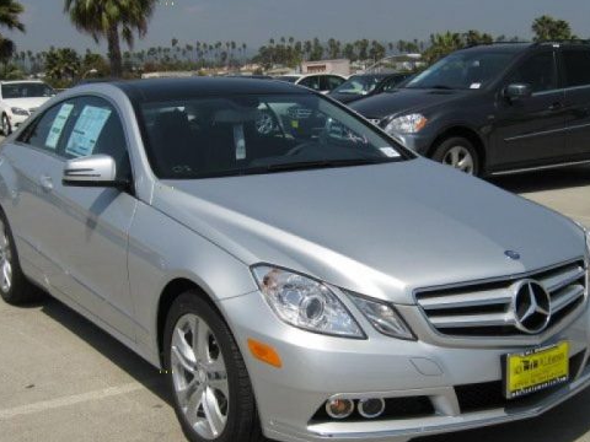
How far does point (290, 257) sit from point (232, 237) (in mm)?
288

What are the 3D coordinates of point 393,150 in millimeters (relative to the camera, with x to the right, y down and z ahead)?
(545, -389, 5094)

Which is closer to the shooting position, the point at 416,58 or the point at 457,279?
the point at 457,279

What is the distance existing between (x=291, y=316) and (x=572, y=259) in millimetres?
1248

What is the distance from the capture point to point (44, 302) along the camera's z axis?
6171mm

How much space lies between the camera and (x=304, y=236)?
11.8ft

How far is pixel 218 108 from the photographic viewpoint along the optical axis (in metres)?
4.80

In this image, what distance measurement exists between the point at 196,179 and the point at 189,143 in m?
0.36

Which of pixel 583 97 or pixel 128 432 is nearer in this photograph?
pixel 128 432

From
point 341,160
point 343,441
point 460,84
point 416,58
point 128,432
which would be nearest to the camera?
point 343,441

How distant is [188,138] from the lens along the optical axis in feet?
15.0

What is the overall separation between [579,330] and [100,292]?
227 cm

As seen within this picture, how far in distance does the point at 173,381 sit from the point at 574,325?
65.7 inches

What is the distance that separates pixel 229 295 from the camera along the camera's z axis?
3.45 metres

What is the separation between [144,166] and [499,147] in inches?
263

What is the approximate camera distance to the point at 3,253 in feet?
20.1

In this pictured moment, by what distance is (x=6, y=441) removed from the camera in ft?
13.1

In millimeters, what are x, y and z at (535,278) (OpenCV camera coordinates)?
(931, 221, 3565)

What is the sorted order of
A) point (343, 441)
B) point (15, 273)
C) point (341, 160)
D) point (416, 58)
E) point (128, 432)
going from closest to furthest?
point (343, 441) → point (128, 432) → point (341, 160) → point (15, 273) → point (416, 58)

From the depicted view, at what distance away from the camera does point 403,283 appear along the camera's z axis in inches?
131

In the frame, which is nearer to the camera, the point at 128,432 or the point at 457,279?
the point at 457,279

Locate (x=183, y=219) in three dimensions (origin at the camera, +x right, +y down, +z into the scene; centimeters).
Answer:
(-47, -1, 390)

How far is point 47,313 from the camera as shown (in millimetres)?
5939
